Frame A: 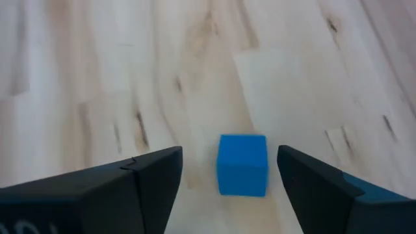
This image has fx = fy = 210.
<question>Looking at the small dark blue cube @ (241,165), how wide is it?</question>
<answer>about 2.9cm</answer>
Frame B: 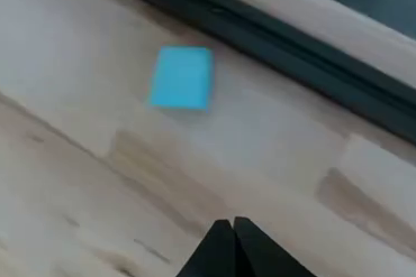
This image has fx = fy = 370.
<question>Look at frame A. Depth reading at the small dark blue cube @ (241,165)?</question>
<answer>about 12.1cm</answer>
